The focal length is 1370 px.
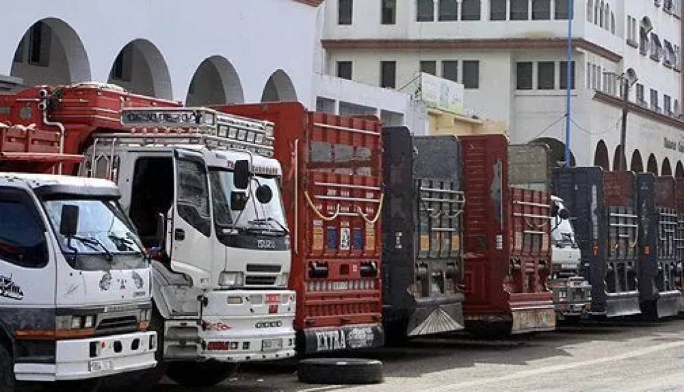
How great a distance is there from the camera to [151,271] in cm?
1379

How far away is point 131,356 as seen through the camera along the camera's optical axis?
42.7 feet

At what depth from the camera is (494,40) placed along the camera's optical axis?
220 ft

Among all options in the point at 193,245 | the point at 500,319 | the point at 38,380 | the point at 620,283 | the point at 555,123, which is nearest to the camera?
the point at 38,380

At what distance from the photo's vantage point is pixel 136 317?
43.3ft

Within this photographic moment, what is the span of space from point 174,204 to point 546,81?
5425 cm

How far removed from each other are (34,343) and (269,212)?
4201 millimetres

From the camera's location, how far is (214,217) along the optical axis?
14984 mm

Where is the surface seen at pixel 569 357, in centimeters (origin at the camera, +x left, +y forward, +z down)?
(-362, 2188, 257)

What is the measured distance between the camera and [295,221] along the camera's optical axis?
1723 cm

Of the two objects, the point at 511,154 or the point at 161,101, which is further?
the point at 511,154

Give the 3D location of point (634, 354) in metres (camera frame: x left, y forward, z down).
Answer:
(-4.71, 22.11, 2.56)

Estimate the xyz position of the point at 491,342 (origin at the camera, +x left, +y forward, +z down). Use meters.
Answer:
(-2.75, 25.25, 2.69)

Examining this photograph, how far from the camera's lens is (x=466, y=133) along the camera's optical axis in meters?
57.7

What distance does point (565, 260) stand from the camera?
2608cm

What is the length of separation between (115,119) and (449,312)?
732cm

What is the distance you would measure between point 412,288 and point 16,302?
8.62 m

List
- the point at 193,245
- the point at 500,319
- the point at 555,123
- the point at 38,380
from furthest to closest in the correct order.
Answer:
1. the point at 555,123
2. the point at 500,319
3. the point at 193,245
4. the point at 38,380

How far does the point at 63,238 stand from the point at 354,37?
189ft

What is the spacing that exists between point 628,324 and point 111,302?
67.8 feet

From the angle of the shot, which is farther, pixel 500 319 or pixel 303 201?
pixel 500 319

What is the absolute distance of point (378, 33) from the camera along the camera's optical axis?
227 ft

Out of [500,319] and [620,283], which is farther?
[620,283]
